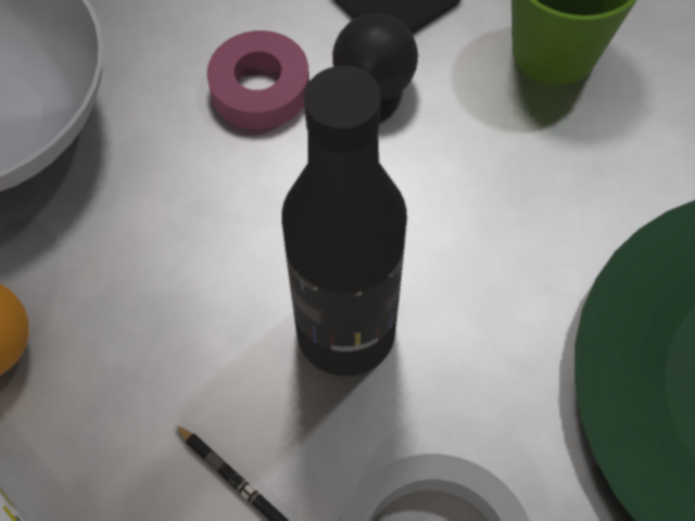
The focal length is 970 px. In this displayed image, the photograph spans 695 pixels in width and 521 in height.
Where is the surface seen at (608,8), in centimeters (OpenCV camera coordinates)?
(17.3, -16.8, 65.2)

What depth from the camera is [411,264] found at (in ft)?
1.979

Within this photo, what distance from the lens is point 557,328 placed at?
583 mm

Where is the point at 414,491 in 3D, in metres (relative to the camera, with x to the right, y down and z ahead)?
(0.037, 0.127, 0.537)

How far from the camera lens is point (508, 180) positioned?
2.067 ft

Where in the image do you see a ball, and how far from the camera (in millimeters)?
[379, 51], 612 millimeters

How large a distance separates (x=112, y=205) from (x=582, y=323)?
11.88 inches

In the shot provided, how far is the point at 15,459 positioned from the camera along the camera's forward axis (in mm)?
548

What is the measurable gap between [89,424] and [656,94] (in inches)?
16.71

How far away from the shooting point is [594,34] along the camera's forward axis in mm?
606

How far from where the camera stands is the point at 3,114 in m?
0.652

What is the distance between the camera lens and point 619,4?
0.637 meters

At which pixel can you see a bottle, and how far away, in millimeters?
[344,229], 429 millimeters

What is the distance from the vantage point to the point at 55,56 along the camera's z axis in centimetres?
65.9

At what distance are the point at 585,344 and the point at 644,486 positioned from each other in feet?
0.276

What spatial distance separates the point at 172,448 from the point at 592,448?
0.233 metres
